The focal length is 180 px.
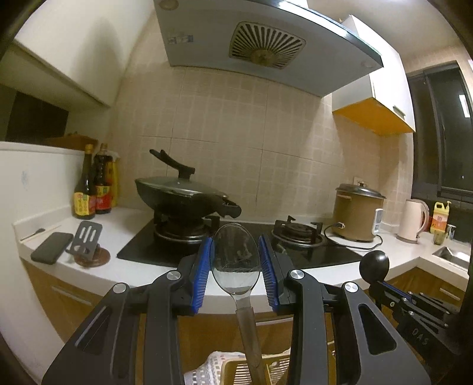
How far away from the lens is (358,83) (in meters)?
0.655

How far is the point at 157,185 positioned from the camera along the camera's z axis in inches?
17.14

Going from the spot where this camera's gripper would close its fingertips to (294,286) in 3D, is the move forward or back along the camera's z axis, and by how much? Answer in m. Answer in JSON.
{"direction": "back", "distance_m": 0.060}

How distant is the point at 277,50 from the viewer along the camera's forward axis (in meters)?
0.562

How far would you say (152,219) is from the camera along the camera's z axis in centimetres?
65.1

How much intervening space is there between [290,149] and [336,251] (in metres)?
0.560

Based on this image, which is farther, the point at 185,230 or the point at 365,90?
the point at 365,90

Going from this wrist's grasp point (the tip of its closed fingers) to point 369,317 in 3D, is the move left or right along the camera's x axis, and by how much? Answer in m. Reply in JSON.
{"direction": "right", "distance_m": 0.054}

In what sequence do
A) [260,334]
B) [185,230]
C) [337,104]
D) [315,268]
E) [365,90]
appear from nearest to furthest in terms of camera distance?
[260,334]
[315,268]
[185,230]
[365,90]
[337,104]

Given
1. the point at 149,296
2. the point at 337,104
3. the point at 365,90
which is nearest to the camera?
the point at 149,296

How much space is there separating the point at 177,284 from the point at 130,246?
40.3 centimetres

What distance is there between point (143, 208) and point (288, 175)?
2.403 feet

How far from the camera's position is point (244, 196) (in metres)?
0.877

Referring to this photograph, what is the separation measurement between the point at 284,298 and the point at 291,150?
2.983 ft

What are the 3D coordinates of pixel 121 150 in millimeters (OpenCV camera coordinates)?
(-553, -221, 733)

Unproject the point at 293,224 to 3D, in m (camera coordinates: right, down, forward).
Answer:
(0.217, 0.108, 0.672)

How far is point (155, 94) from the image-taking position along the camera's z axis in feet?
2.390

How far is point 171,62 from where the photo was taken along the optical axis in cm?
67.9

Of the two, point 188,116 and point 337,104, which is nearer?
point 188,116

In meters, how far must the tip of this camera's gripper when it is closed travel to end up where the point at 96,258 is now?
0.348

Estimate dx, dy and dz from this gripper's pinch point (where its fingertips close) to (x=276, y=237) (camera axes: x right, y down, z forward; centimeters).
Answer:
(14.2, 11.0, 48.7)

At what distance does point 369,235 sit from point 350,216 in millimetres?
132

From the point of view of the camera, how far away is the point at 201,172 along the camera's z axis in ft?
2.703

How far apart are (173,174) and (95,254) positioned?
1.819 feet

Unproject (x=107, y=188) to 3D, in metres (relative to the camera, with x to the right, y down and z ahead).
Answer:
(-0.516, -0.033, 0.599)

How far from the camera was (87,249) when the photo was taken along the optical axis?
0.260 metres

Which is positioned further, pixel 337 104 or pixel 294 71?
pixel 337 104
